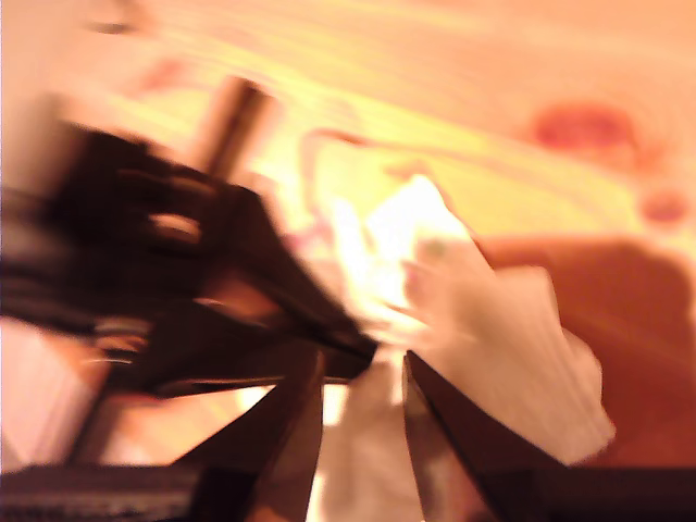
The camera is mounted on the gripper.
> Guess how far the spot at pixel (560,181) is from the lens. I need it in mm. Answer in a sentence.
From where the picture was taken, the spot at pixel (560,181) is about 201 millimeters away.
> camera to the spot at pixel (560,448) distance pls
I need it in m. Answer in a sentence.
The spot at pixel (560,448) lies at roughly 0.177 meters from the camera.
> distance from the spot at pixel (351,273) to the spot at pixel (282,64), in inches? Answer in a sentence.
Measured in 3D, the distance from the spot at pixel (351,273) to the spot at pixel (282,64) is 5.3 inches.
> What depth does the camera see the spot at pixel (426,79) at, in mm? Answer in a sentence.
The spot at pixel (426,79) has a depth from the camera of 238 millimeters.
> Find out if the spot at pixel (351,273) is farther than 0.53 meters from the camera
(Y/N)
N
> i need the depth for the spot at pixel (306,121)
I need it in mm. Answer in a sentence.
The distance from the camera to the spot at pixel (306,121) is 272 millimeters.
